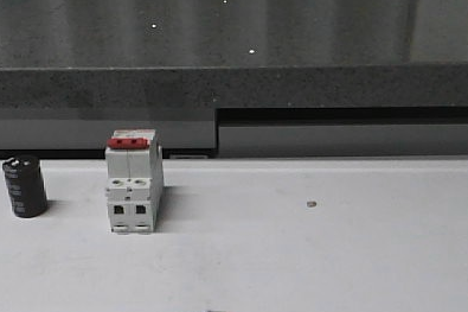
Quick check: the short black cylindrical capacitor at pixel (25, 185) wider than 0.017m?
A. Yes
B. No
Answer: A
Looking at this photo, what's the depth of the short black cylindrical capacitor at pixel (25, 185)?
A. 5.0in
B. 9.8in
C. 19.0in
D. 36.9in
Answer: C
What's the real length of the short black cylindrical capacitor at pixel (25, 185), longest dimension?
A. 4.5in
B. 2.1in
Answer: B
